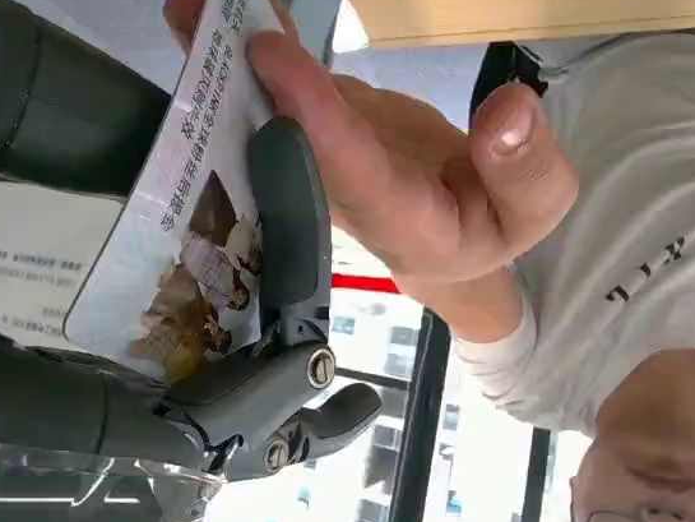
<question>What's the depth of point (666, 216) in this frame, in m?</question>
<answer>About 0.610m</answer>
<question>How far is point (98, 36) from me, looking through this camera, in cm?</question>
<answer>About 203.6cm</answer>
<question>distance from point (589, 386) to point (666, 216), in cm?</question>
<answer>About 19.4cm</answer>
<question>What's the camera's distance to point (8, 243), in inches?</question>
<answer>About 117.6in</answer>
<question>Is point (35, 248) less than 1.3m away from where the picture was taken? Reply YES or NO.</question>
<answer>NO</answer>
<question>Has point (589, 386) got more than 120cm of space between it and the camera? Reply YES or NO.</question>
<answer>NO</answer>
